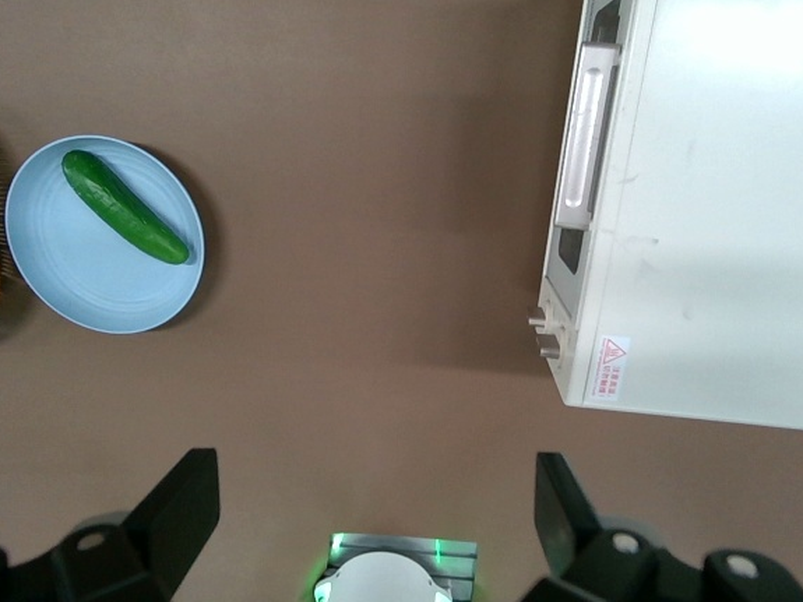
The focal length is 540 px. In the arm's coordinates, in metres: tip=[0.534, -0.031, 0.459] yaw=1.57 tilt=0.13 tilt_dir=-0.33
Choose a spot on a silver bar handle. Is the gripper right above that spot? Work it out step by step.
Silver bar handle: pixel (599, 57)
Going straight down, the gripper lands at: (430, 213)
Offset right in the picture ≈ 0.127 m
Offset up in the picture ≈ 0.137 m
Picture right, in the arm's axes = (cos(yaw), sin(yaw)) = (cos(1.57), sin(1.57)) = (0.001, 1.000)
Picture up, in the arm's axes = (-sin(yaw), cos(yaw)) = (-1.000, 0.001)
Move = offset right × picture right + offset up × picture up = 0.127 × (0.001, 1.000) + 0.137 × (-1.000, 0.001) = (-0.137, 0.127) m
New position = tip + move = (0.534, -0.031) + (-0.137, 0.127) = (0.397, 0.096) m
Distance to move = √((-0.137)² + 0.127²) = 0.187 m
Lined up (within 0.02 m)? 0.187 ≥ 0.02, so no
